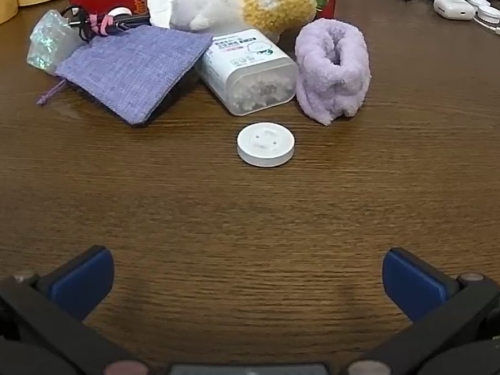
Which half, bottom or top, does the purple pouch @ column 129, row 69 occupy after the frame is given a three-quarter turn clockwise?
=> bottom
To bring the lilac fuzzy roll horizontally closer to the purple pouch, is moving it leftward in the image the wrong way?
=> no
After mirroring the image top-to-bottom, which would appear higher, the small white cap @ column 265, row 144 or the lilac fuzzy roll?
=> the small white cap
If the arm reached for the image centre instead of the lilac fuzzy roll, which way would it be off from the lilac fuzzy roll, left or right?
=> left
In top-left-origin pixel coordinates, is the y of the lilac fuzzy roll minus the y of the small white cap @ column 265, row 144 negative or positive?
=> negative
